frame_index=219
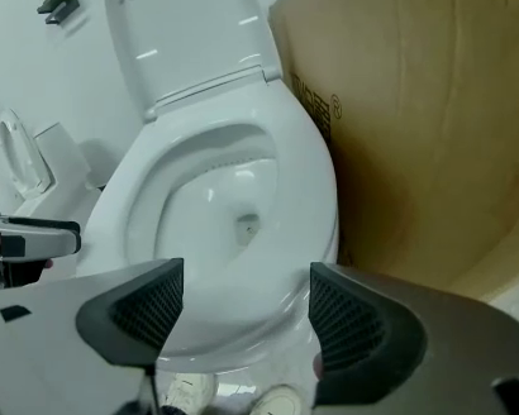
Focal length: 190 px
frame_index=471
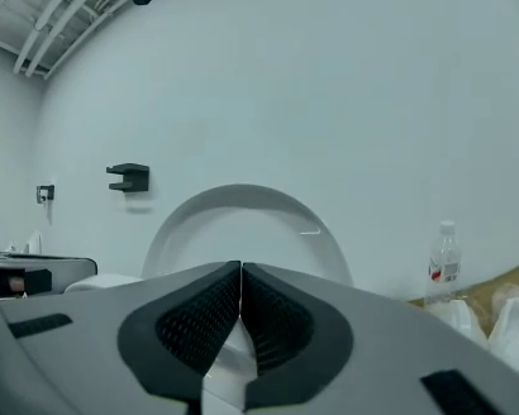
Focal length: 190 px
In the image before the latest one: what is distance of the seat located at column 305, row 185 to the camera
About 17.8 cm.
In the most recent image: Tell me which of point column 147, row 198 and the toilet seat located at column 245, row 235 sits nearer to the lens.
The toilet seat located at column 245, row 235.
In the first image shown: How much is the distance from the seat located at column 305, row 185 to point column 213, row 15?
About 46.9 cm.
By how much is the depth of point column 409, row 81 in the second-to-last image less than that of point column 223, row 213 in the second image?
23.5 cm.
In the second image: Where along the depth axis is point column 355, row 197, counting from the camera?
About 46.1 cm.
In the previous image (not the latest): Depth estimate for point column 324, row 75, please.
About 21.8 cm.
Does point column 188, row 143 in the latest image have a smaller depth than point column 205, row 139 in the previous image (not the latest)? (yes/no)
No.
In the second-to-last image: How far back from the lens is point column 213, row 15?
About 30.5 cm.
